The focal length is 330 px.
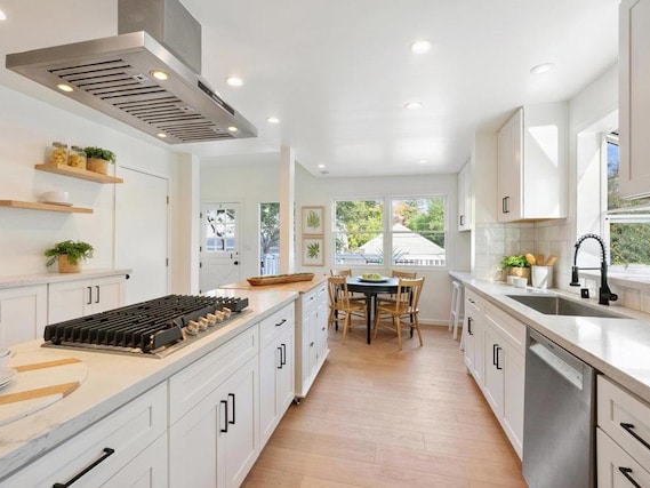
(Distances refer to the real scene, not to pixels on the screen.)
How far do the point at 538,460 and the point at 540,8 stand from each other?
7.11ft

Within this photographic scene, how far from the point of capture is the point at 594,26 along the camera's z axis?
1.84 meters

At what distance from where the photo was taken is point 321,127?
3.38m

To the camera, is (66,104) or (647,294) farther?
(66,104)

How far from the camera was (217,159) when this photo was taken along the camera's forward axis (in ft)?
17.9

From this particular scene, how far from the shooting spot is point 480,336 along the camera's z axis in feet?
9.17

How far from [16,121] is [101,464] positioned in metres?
3.14

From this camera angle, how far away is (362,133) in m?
3.56

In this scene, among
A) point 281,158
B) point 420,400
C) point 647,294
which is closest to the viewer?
point 647,294

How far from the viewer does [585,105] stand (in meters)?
2.56

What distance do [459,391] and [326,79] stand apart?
276 centimetres

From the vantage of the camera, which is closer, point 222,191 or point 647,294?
point 647,294

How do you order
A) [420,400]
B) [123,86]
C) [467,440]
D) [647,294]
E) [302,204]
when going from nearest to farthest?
[123,86] < [647,294] < [467,440] < [420,400] < [302,204]

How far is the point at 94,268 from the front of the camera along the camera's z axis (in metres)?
3.32

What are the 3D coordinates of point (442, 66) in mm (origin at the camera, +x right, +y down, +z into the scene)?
(768, -1167, 2239)

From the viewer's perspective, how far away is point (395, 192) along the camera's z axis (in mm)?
5723

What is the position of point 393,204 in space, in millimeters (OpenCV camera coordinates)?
(1151, -684, 5753)

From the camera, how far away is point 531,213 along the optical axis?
9.28 feet

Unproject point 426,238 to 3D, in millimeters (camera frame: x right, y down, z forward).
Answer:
(1682, -99, 5671)

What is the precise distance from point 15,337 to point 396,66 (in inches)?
127

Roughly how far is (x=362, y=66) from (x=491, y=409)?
2631 mm

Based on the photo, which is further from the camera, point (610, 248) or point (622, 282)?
point (610, 248)

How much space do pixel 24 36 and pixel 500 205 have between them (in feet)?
12.6
